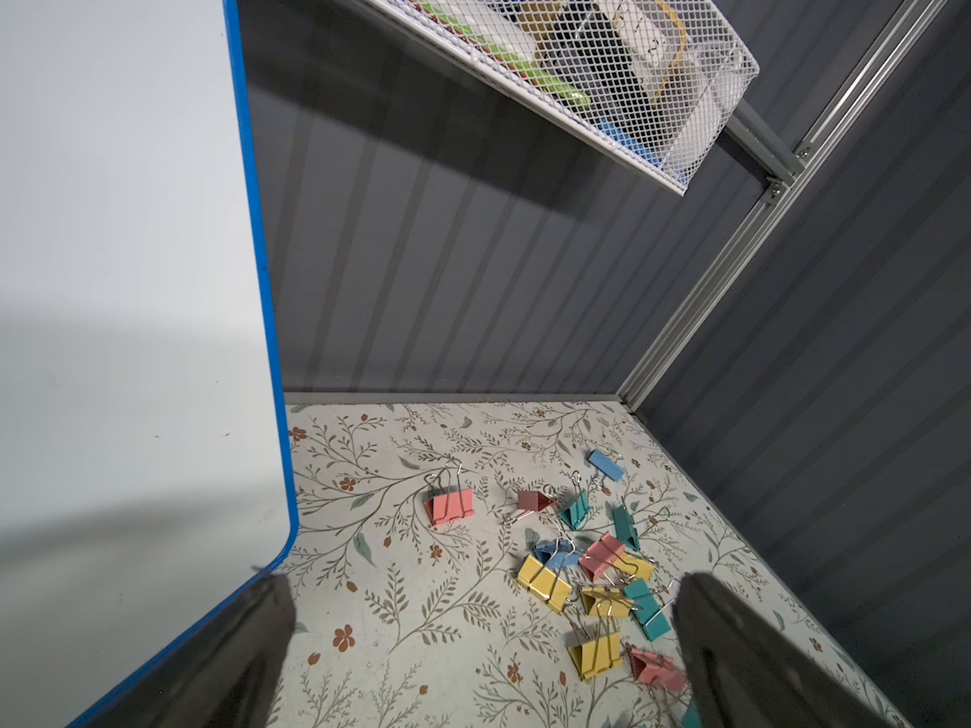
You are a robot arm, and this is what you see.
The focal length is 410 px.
L/R offset to the pink clip at 602,554 from the tips? Give it in inches. Right: 5.4 inches
How far off are the gripper fingertips from the whiteboard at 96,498? Give it in inches. 6.3 inches
Along the approach axis only, how far from the fingertips to the pink clip at 602,554? Give it in inches. 9.9 inches
